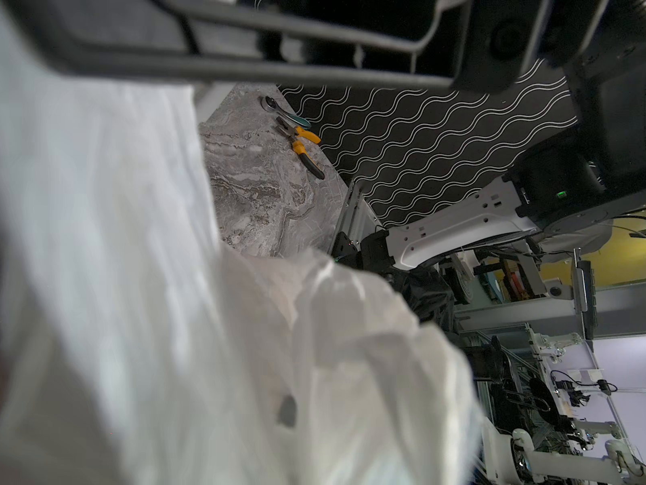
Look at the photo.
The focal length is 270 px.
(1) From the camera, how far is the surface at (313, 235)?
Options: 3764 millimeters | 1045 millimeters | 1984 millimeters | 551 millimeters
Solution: 551 millimeters
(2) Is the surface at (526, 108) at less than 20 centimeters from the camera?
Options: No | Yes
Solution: No
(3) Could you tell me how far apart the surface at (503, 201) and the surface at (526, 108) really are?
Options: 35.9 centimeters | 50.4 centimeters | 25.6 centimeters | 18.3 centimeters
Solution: 35.9 centimeters
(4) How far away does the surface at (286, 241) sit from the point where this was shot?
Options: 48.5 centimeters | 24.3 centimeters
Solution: 48.5 centimeters
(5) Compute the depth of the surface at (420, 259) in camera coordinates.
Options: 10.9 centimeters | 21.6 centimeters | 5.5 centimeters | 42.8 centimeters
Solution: 42.8 centimeters
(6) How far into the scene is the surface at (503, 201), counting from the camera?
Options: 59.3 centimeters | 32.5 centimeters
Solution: 32.5 centimeters
